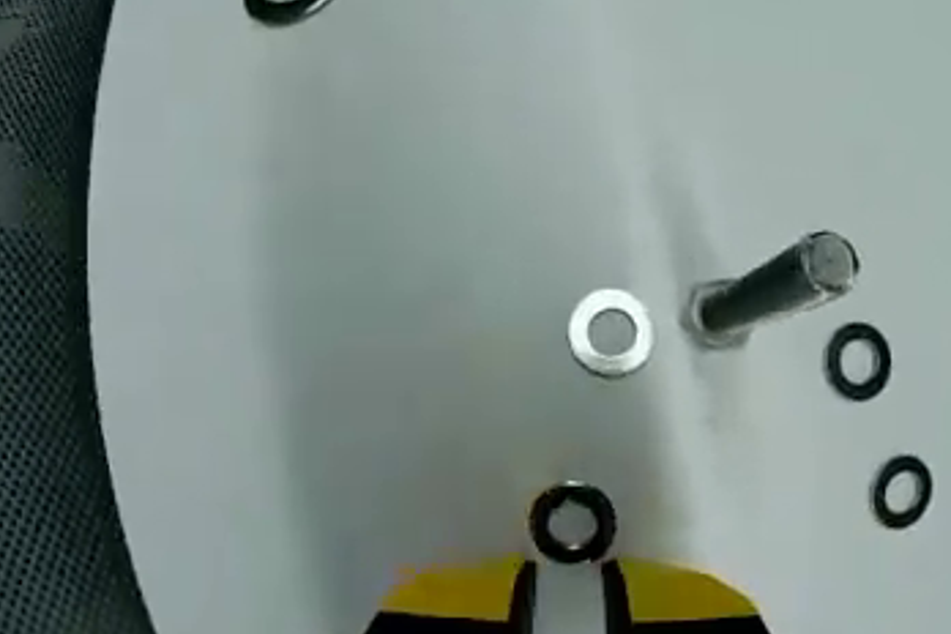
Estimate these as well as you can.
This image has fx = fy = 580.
**Question:** How wide do my fingers need to spread to hold the small silver washer at (x=608, y=299), in centimeters? Just the number.
**Answer:** 1.9

